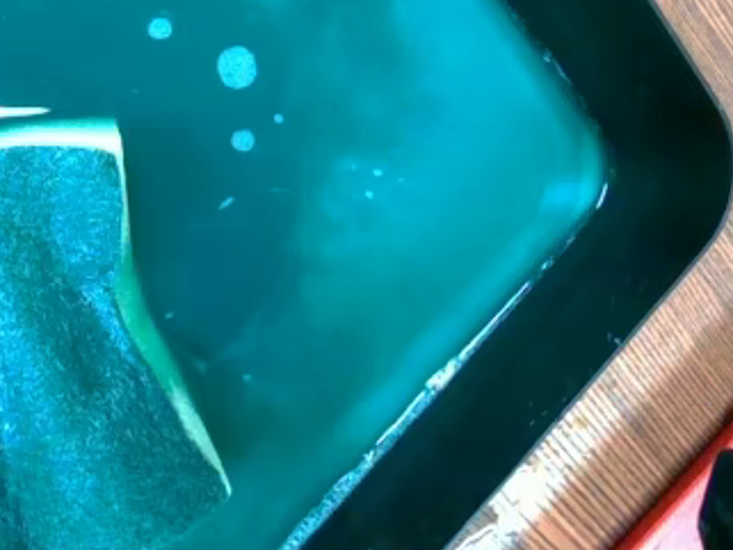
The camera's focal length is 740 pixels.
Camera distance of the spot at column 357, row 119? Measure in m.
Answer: Approx. 0.190 metres
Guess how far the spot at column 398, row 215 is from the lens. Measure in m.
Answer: Approx. 0.198 metres
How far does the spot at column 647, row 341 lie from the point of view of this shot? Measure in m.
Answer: Approx. 0.240 metres
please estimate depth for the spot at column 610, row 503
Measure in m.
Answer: Approx. 0.245 metres
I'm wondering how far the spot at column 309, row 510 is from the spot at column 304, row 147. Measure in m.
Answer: Approx. 0.096 metres
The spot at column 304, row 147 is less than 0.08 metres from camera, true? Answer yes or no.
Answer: No
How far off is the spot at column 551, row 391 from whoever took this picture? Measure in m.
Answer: Approx. 0.183 metres
